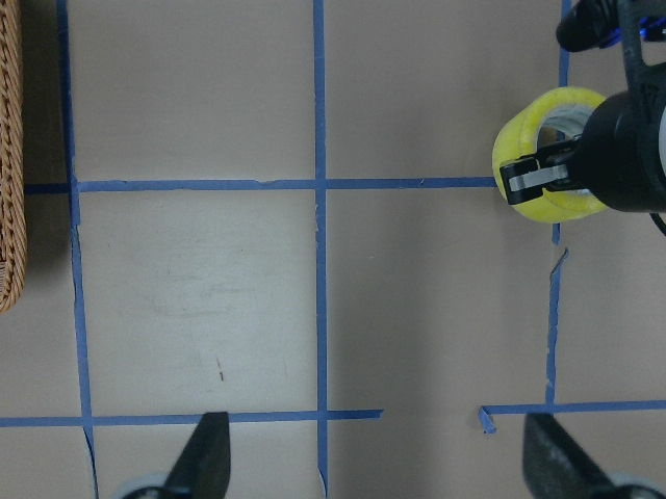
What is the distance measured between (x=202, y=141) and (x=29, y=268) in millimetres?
212

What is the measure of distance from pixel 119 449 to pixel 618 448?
0.531 metres

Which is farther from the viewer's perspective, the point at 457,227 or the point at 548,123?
the point at 457,227

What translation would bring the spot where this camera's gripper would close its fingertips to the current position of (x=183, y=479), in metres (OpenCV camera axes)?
(-0.047, -0.005, -0.050)

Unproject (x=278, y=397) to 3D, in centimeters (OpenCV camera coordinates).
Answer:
(-5.9, 15.1, 49.9)

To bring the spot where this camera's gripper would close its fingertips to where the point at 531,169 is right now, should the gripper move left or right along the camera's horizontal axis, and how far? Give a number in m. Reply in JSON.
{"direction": "right", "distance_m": 0.132}

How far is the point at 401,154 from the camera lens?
1.565 feet

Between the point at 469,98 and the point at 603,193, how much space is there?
0.726 ft

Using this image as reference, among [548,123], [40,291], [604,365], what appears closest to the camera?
[548,123]

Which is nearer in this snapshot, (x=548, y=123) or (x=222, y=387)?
(x=548, y=123)

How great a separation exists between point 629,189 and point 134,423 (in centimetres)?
48.3

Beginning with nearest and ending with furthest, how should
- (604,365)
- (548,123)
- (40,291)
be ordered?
(548,123)
(40,291)
(604,365)

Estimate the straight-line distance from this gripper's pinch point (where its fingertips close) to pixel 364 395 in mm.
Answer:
355

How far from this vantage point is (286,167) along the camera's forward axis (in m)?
0.474

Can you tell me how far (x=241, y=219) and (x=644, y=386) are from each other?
18.10 inches

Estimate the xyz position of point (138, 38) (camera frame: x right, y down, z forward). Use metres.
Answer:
(-0.186, -0.201, 0.454)

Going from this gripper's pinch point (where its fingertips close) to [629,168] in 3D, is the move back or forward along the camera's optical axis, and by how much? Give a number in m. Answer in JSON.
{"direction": "forward", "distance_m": 0.099}

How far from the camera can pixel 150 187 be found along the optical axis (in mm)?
470

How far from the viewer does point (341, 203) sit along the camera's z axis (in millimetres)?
480

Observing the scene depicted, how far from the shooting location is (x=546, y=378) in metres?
0.509

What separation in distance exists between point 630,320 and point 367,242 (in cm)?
28.9

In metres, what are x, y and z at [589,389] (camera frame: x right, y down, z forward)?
(0.270, 0.147, 0.512)

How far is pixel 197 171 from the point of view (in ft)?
1.544

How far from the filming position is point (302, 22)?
0.459 m

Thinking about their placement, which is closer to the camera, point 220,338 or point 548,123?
point 548,123

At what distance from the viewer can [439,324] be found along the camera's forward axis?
1.633 feet

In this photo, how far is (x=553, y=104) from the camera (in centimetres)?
40.5
